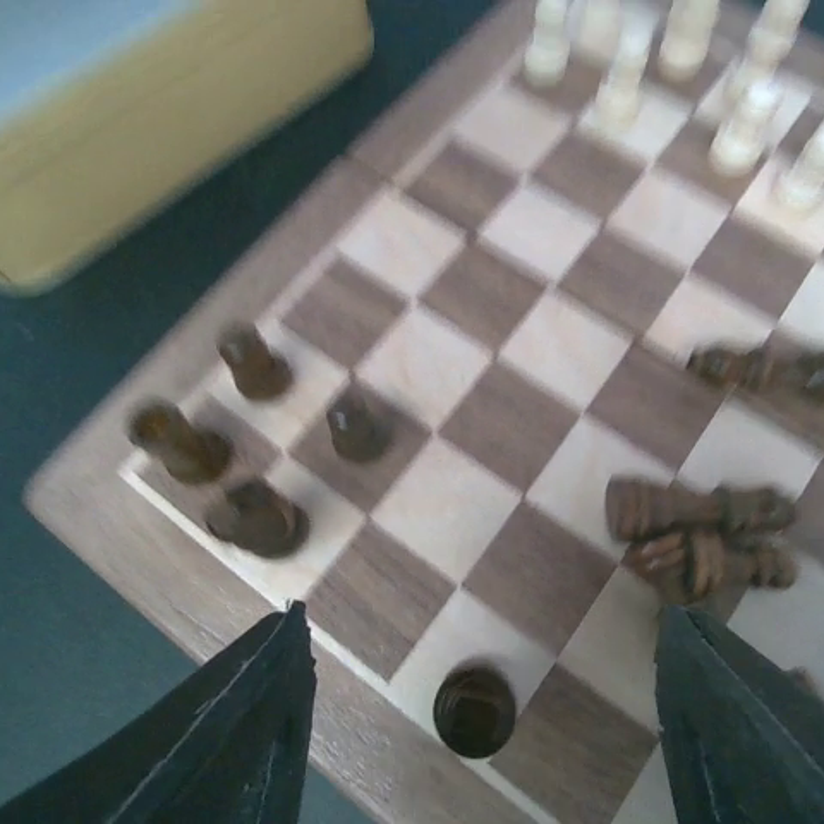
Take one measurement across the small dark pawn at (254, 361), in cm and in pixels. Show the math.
Actual size ≈ 1.3 cm
Edges: (235, 380), (269, 348)
Size in pixels = √((269 − 235)² + (380 − 348)²) = 47 px
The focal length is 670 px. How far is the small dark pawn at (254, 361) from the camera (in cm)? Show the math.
Distance = focal length × actual size / size in pixels = 670 × 1.3 / 47 = 18.5 cm
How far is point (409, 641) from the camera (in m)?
0.172
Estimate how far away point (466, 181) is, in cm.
22.2
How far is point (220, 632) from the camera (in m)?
0.173
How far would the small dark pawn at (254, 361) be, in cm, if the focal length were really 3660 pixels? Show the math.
Distance = focal length × actual size / size in pixels = 3660 × 1.3 / 47 = 101.2 cm
